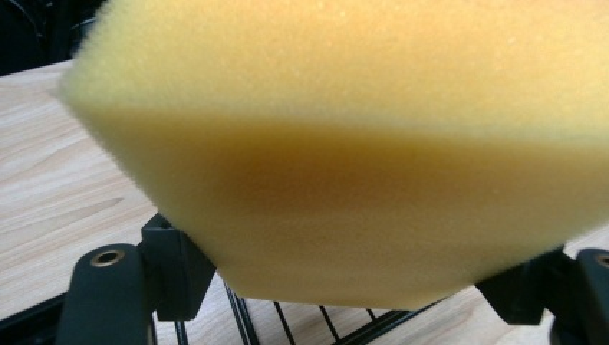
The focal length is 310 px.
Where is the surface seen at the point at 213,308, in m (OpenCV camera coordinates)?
(-0.050, 0.074, 0.170)

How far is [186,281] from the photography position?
0.228ft

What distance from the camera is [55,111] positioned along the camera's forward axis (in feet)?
0.833

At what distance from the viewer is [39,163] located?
8.84 inches

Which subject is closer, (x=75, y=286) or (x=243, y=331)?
(x=75, y=286)

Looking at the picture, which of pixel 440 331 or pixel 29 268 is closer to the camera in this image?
pixel 440 331

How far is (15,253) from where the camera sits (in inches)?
7.38

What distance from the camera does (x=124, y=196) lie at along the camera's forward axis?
209mm

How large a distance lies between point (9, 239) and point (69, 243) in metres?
0.039

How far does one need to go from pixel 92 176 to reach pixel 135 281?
19.9 cm

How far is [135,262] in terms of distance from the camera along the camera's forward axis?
2.52 inches

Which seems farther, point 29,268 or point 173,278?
point 29,268

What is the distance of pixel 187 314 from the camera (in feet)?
0.242

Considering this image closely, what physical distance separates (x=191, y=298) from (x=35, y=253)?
18.0 centimetres

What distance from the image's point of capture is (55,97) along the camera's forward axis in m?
0.262

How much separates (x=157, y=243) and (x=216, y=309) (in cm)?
12.0

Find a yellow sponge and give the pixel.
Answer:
[345, 166]

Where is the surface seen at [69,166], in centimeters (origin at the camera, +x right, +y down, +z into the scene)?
(-17.0, -0.5, 22.3)
